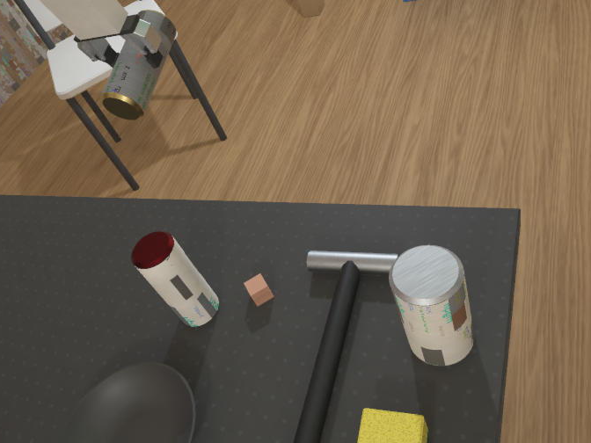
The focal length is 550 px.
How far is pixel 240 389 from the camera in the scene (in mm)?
614

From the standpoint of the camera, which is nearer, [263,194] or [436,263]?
[436,263]

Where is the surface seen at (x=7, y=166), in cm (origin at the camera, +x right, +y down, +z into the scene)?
(-131.8, -25.1, 249.1)

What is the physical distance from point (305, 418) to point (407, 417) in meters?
0.101

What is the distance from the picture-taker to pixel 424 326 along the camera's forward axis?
50.5 cm

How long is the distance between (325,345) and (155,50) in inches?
15.10

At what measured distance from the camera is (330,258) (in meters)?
0.663

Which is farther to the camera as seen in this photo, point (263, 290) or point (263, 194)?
point (263, 194)

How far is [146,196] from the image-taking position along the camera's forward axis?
6.606 ft

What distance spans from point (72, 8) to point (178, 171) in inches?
58.32

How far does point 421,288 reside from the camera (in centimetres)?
48.4

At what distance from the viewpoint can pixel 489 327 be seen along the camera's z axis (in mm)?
573

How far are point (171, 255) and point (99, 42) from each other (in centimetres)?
27.5

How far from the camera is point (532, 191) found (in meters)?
1.493

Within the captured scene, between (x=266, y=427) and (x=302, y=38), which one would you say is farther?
(x=302, y=38)

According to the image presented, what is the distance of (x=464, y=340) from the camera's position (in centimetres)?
53.5

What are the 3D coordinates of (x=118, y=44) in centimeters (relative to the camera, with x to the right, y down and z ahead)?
(-59.7, -59.6, 184.1)
